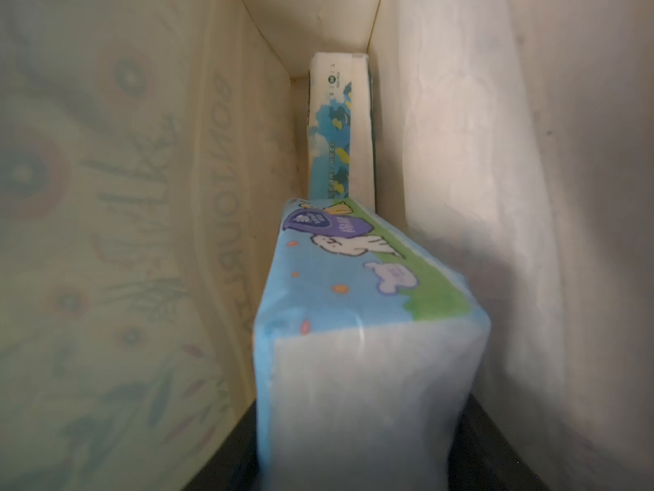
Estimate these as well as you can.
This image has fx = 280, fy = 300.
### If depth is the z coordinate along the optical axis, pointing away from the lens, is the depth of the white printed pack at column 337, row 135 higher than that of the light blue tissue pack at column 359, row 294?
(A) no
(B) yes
B

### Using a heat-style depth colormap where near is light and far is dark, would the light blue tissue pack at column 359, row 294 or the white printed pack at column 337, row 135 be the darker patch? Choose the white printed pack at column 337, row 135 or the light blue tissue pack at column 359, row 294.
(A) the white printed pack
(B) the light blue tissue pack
A

